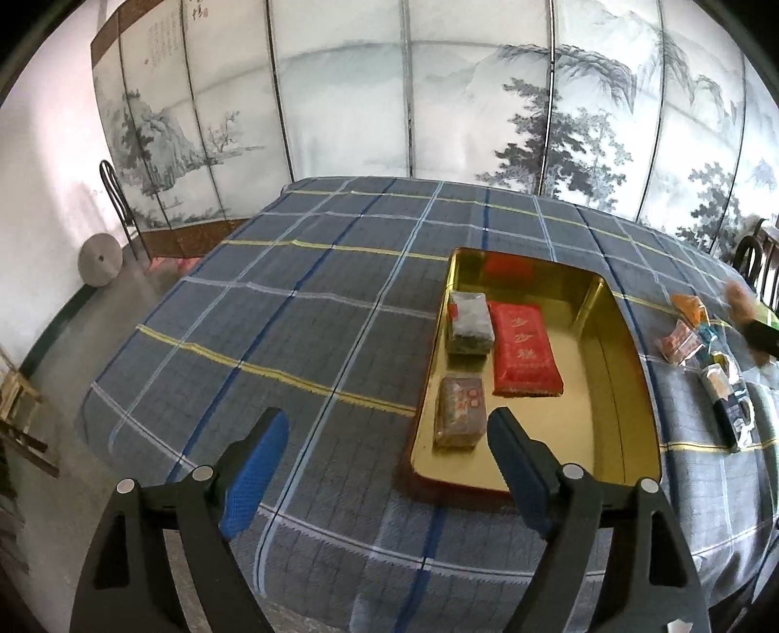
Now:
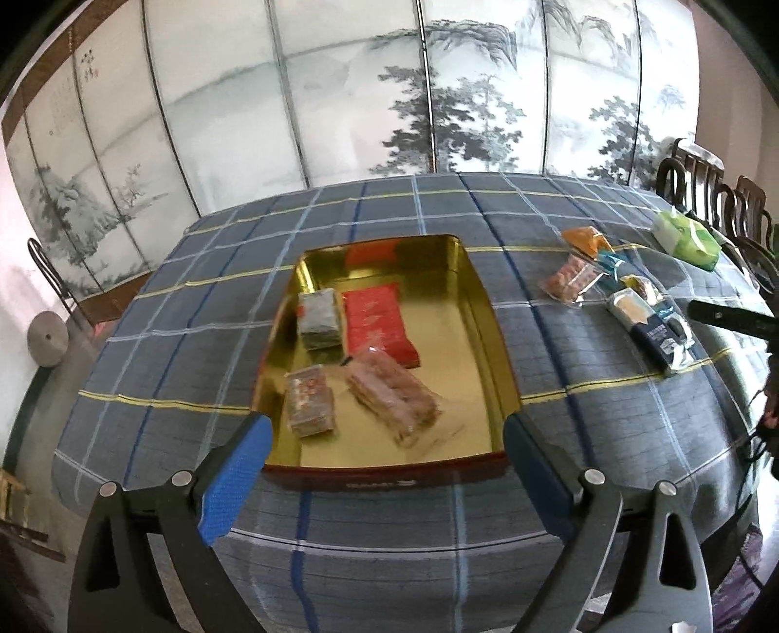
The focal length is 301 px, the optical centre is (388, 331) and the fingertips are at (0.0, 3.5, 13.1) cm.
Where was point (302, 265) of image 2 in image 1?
[453, 260]
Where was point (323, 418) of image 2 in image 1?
[479, 435]
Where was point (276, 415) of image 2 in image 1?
[418, 418]
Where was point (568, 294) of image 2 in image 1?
[676, 358]
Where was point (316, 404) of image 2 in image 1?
[476, 419]
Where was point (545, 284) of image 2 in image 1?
[661, 343]
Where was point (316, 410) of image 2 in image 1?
[475, 425]
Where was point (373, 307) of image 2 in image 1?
[523, 326]
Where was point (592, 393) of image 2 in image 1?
[685, 453]
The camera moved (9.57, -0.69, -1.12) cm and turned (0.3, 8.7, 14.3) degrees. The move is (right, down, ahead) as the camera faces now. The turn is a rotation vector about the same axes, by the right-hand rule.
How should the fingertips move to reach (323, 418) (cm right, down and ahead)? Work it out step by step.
Match in image 1: (479, 435)
Lens distortion: too large to triangulate
Depth ≈ 20.7 cm
Right of the camera ≈ -4.7 cm
Down from the camera ≈ 6.3 cm
From the fingertips = (right, down, depth) - fingertips = (-4.7, 6.3, 20.7) - (0.0, 3.5, 13.1) = (-4.7, 2.8, 7.6) cm
Between the fingers? no
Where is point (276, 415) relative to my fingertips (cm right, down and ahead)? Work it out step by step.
Match in image 1: (418, 418)
Lens distortion: too large to triangulate
Depth ≈ 22.0 cm
Right of the camera ≈ -8.9 cm
Down from the camera ≈ 6.7 cm
From the fingertips = (right, down, depth) - fingertips = (-8.9, 6.7, 22.0) - (0.0, 3.5, 13.1) = (-8.9, 3.2, 8.9) cm
Between the fingers? no
